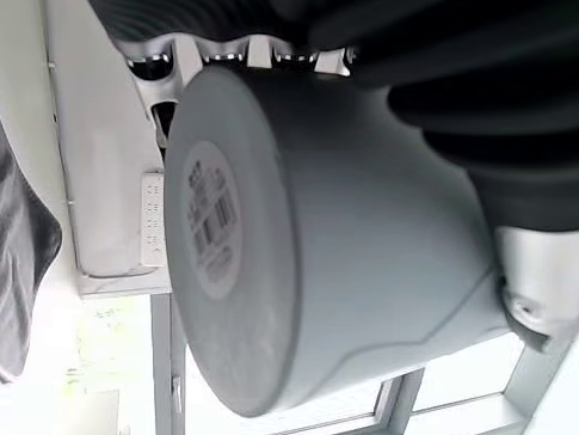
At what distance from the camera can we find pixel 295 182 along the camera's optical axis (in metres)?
0.07

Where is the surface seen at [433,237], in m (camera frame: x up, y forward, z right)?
(-0.004, 0.077, 0.030)

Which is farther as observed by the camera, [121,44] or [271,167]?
[121,44]

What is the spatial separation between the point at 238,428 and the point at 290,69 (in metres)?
2.09

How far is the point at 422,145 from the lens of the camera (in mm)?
81

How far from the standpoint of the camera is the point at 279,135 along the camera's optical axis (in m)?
0.07

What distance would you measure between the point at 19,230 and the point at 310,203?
0.45 metres

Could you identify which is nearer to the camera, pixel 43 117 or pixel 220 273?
pixel 220 273

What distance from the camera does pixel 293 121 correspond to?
7.3 centimetres

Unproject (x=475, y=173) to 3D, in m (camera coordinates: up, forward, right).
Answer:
(0.007, 0.065, 0.032)

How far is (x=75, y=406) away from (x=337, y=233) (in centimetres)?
82.7

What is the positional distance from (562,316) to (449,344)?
2.3 centimetres

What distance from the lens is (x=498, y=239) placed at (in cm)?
7.5

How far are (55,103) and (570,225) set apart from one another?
0.75 m

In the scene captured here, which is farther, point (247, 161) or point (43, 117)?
point (43, 117)

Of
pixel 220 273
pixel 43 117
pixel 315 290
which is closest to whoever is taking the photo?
pixel 315 290

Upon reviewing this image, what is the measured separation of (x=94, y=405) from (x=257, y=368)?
31.18 inches

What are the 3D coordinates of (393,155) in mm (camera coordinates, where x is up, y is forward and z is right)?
(13, 77, 21)

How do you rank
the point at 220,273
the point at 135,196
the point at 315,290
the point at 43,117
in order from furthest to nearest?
the point at 135,196
the point at 43,117
the point at 220,273
the point at 315,290

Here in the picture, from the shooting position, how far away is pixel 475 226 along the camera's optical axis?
0.268ft

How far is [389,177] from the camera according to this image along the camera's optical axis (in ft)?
0.25

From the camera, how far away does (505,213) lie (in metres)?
0.07

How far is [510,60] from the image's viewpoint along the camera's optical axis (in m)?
0.05
